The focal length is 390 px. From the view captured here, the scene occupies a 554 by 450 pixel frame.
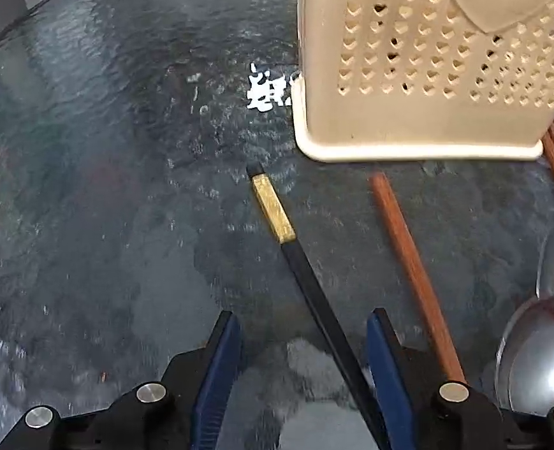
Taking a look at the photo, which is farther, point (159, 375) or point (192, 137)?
point (192, 137)

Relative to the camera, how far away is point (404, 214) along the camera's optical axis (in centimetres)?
16.0

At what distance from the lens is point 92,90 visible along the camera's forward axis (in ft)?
0.712

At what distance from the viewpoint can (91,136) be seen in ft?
0.634

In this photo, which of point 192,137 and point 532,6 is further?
point 192,137

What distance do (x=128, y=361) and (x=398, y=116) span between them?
0.144 meters

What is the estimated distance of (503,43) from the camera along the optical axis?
11.9 cm

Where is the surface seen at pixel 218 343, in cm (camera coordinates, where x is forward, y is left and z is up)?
(10.2, 1.6, -3.2)

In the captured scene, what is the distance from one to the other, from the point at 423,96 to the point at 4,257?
201 millimetres

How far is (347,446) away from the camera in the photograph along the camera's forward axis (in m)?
0.111

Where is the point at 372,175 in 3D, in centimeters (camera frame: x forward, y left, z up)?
(16.7, -4.2, 2.2)

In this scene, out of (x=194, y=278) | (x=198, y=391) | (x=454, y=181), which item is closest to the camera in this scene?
(x=198, y=391)

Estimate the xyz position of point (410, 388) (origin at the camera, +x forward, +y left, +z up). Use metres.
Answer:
(0.079, -0.029, -0.037)

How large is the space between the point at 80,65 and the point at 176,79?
0.280 feet

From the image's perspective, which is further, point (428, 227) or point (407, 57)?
point (428, 227)

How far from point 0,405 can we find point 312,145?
0.176 m

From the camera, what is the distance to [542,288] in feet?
0.402

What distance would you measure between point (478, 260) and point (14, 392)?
0.646 ft

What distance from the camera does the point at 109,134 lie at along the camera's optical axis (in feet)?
0.631

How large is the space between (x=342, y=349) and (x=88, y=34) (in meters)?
0.295

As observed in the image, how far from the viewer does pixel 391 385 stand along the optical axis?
8.6cm

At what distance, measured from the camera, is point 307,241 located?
0.505ft

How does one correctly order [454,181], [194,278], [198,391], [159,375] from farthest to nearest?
[454,181] → [194,278] → [159,375] → [198,391]
